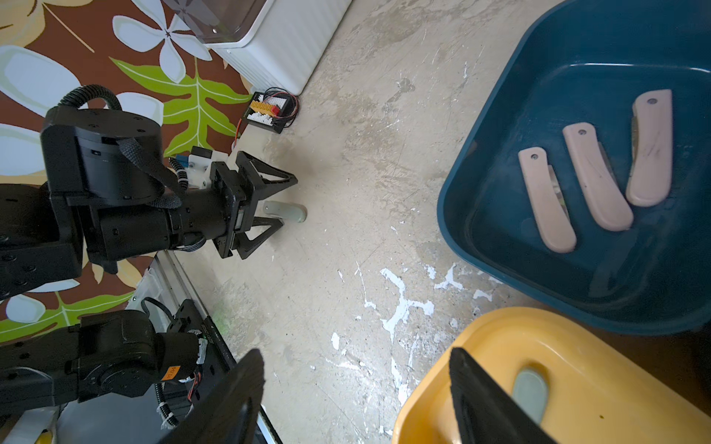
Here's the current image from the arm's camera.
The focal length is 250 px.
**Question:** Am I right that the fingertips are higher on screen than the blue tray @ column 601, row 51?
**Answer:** No.

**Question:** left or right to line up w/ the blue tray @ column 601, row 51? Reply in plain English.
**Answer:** Right, that's it.

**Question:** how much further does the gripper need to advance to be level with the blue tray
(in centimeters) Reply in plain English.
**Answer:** 21.7 centimeters.

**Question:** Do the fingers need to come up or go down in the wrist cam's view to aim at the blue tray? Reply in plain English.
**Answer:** Up, as the camera sees it.

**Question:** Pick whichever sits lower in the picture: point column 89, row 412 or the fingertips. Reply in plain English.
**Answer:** Point column 89, row 412 is lower in the picture.

